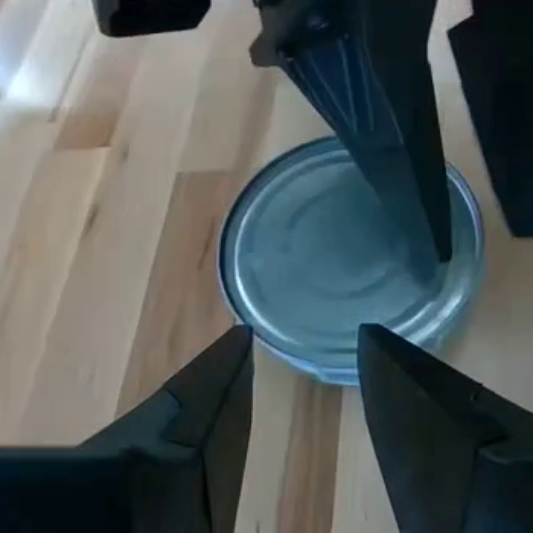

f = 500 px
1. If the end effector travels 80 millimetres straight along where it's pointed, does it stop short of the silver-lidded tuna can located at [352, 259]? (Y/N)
N.
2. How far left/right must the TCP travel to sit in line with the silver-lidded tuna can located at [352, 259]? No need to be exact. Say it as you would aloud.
Seventeen millimetres to the right.
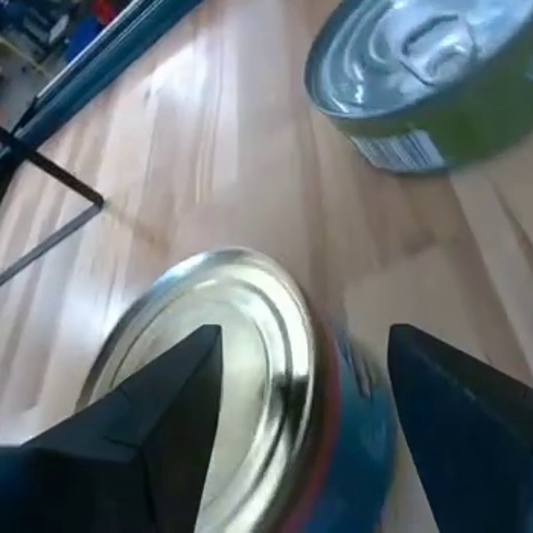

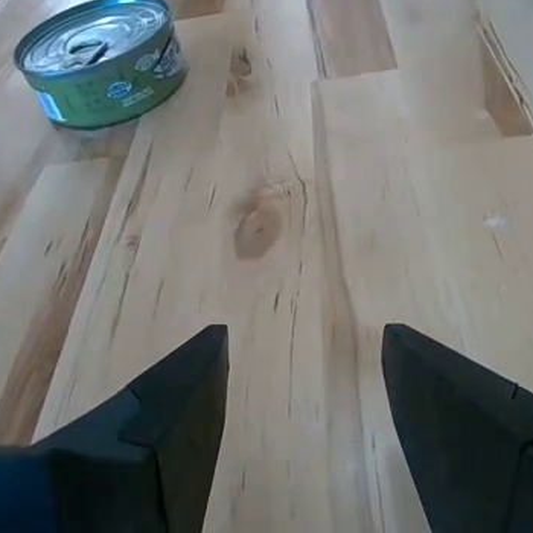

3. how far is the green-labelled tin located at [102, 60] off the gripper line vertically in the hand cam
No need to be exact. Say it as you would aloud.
Sixty-seven millimetres up.
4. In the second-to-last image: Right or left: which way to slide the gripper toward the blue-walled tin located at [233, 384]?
Left.
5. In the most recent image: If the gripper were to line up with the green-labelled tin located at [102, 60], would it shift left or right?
Left.
